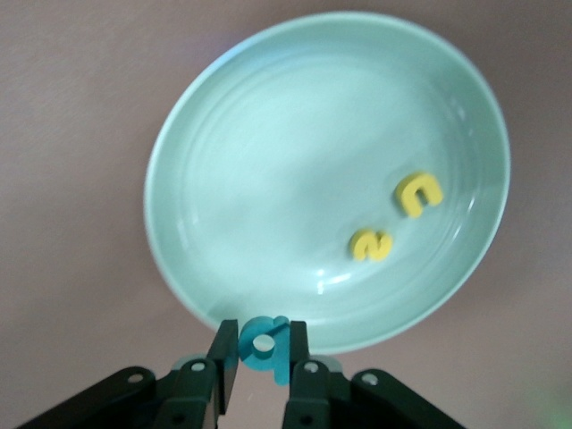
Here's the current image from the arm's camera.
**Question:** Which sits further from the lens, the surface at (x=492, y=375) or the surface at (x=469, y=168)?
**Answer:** surface at (x=492, y=375)

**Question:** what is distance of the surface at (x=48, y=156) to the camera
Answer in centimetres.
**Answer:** 18.5

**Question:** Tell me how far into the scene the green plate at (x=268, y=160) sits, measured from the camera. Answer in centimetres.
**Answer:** 19.2

